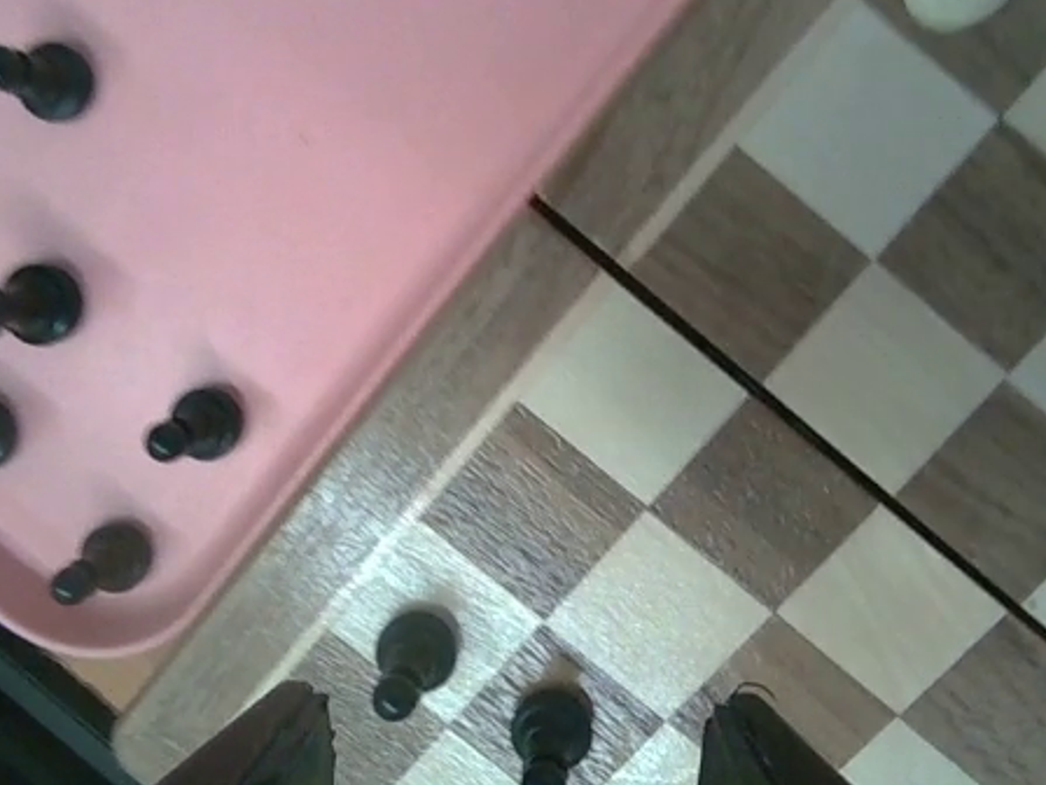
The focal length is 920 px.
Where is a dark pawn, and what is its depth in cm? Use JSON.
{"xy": [416, 641], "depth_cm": 17.0}
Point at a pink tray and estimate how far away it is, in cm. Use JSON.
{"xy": [351, 54], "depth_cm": 18.0}
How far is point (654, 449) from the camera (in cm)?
16.5
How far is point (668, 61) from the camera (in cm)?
15.4
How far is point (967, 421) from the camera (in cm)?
15.8
